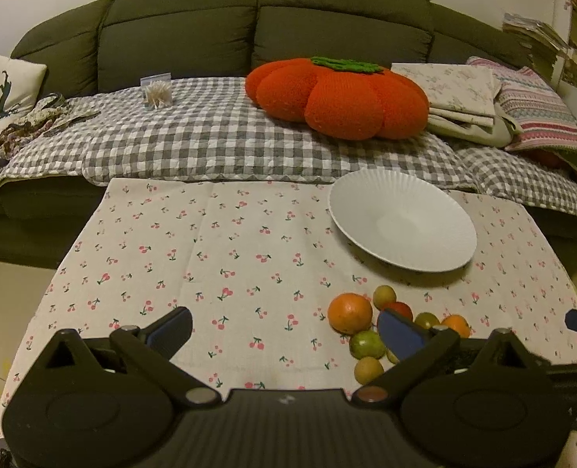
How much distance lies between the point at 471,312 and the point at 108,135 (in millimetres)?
645

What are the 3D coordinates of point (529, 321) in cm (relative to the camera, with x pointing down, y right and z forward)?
(11.5, 32.5, 27.9)

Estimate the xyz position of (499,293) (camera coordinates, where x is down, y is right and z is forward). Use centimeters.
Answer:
(7.9, 28.9, 31.6)

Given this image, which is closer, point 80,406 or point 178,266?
point 80,406

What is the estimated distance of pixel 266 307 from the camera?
0.30m

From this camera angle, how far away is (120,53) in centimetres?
75.2

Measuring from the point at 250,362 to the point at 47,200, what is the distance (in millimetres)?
561

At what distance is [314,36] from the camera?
773mm

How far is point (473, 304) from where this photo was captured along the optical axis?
302 mm

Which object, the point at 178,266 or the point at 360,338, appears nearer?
the point at 360,338

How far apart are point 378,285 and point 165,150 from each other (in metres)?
0.39

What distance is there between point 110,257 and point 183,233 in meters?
0.10

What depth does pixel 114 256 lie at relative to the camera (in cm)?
32.7

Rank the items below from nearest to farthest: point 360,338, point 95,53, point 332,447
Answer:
point 332,447
point 360,338
point 95,53

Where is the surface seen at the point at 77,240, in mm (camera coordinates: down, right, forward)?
(8, -304, 340)

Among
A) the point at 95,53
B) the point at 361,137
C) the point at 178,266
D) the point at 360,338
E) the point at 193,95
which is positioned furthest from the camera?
the point at 95,53

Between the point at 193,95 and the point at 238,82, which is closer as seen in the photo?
the point at 193,95

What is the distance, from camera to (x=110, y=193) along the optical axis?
1.350ft

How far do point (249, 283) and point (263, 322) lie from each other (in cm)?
5.2

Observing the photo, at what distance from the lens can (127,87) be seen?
80.6 centimetres

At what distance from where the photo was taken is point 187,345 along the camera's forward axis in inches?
10.01

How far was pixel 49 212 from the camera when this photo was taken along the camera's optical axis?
484mm

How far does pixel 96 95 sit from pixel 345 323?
40.59 inches
